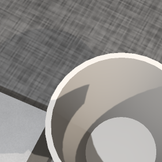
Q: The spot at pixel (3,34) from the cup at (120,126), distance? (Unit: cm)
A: 11.8
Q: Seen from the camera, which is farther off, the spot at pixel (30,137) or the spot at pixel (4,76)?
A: spot at pixel (4,76)
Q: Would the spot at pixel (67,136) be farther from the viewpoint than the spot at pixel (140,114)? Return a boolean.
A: False
